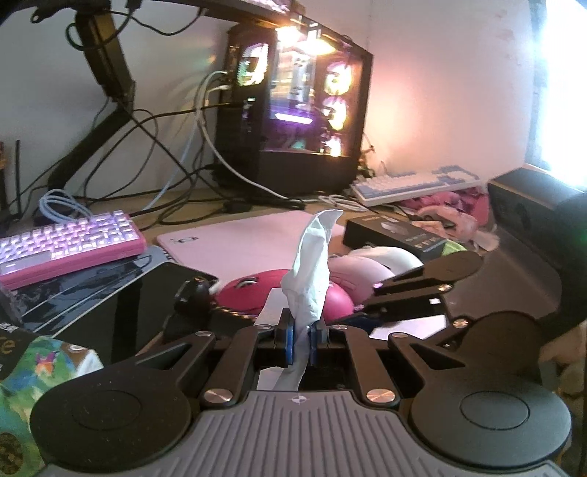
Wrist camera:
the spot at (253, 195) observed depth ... 562mm
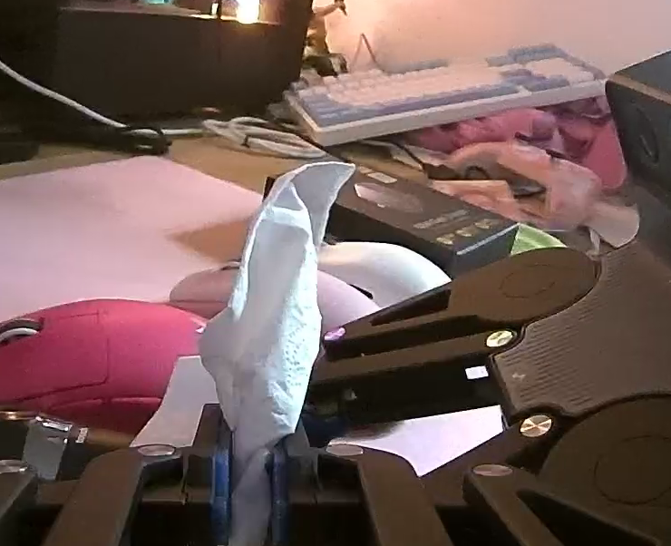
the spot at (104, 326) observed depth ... 203mm
